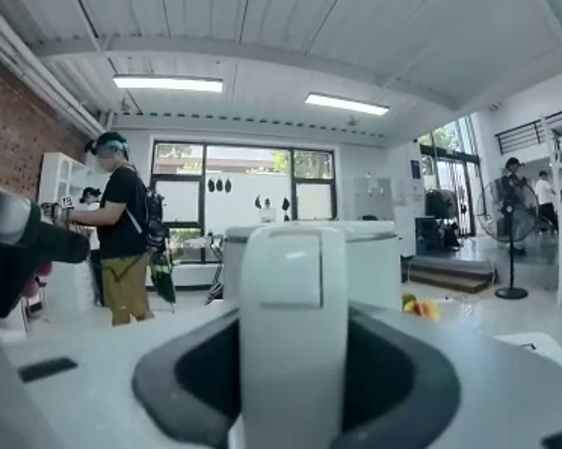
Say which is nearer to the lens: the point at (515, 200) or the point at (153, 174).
The point at (515, 200)
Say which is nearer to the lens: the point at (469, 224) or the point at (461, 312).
The point at (461, 312)
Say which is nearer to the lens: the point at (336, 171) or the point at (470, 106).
The point at (470, 106)
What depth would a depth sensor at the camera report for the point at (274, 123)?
379 cm
